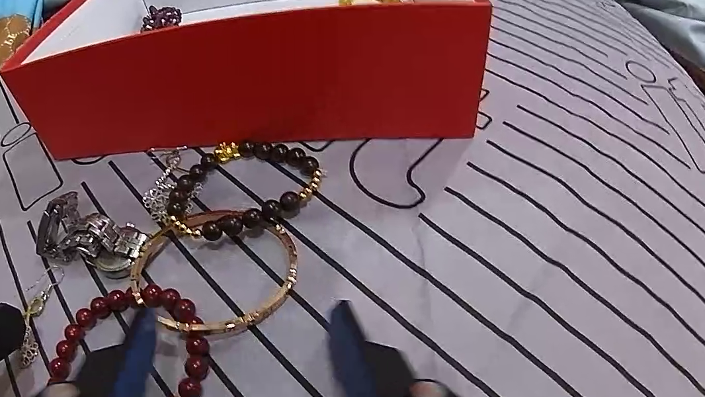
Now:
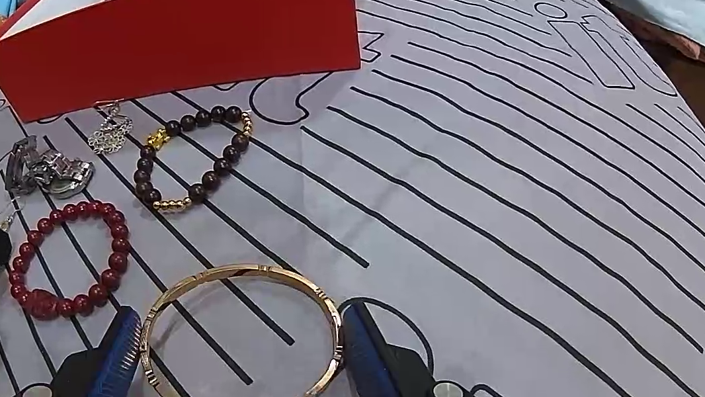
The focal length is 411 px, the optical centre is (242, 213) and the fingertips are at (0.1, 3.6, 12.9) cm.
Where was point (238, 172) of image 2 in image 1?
[347, 270]
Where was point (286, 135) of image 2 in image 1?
[401, 223]
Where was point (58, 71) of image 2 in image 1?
[103, 107]
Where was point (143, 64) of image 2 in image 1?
[209, 106]
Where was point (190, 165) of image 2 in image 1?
[284, 255]
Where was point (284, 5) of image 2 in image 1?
[405, 57]
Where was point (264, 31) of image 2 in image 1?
[375, 85]
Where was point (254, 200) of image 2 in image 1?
[370, 311]
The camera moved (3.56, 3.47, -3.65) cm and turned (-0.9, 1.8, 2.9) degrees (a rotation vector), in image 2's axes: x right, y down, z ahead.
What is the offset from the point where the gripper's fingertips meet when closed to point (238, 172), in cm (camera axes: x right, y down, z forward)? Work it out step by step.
Same point in image 1: (347, 270)
Lens distortion: small
With the camera's turn undone = (347, 270) rotated by (0.9, -1.8, -2.9) degrees = (336, 258)
Disparity in x = 336 - 238 = 98 px
Pixels from centre = 336 - 242 = 94 px
Depth = (focal length * move right - pixels from centre * move ahead) / disparity = (411 * 3.56 - 94 * (-3.65)) / 98 = (1463.16 - (-343.1)) / 98 = 1806.26 / 98 = 18.4 cm
Right of the camera = (x - centre x) * depth / focal length = (238 - 242) * 18.4 / 411 = -0.2 cm
Down from the camera = (y - centre y) * depth / focal length = (172 - 213) * 18.4 / 411 = -1.8 cm
From the fingertips = (right, down, depth) - fingertips = (-0.2, -1.8, 18.4) - (0.1, 3.6, 12.9) = (-0.3, -5.4, 5.5) cm
If I closed now, would that point be between the fingertips? no
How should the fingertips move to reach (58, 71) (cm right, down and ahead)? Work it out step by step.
Same point in image 1: (103, 107)
Lens distortion: too large to triangulate
Estimated depth: about 21.9 cm
Right of the camera: about -11.1 cm
Down from the camera: about -8.5 cm
From the fingertips = (right, down, depth) - fingertips = (-11.1, -8.5, 21.9) - (0.1, 3.6, 12.9) = (-11.2, -12.1, 9.0) cm
If I closed now, would that point be between the fingertips? no
